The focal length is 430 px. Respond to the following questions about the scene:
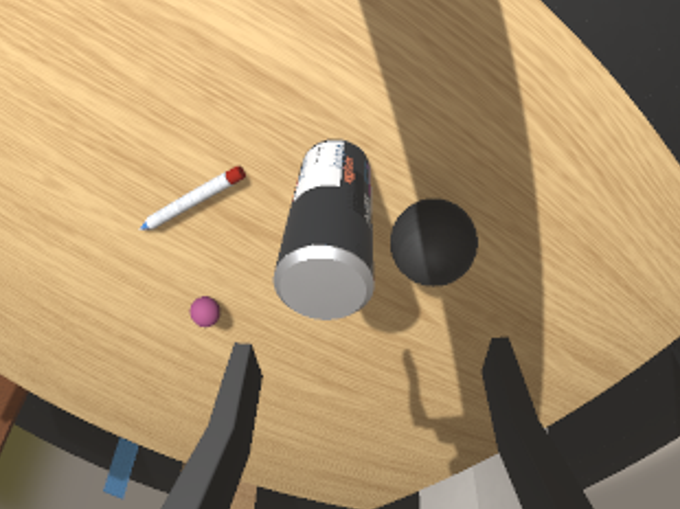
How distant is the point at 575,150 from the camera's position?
0.981ft

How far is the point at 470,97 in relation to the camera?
0.920 feet

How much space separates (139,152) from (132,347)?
11.13 inches

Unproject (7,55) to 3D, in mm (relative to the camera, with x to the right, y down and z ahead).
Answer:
(-288, -163, 259)

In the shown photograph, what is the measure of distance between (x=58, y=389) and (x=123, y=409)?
0.432 feet

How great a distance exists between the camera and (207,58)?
0.270m

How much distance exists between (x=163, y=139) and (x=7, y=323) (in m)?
0.442

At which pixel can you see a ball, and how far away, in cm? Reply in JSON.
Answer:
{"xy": [433, 242], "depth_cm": 28.9}

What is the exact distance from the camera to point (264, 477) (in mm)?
742

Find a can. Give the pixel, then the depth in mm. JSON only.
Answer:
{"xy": [327, 235], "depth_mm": 213}

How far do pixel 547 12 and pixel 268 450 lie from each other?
2.293 feet

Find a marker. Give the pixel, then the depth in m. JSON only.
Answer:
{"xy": [196, 196], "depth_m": 0.331}

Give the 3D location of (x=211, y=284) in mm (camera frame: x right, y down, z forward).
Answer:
(-127, 30, 410)

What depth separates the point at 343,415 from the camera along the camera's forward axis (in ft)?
1.845

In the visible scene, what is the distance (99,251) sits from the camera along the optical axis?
1.283 ft

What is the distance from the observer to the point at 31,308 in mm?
463

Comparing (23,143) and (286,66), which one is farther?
(23,143)

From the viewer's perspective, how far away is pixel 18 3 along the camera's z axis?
0.760 feet
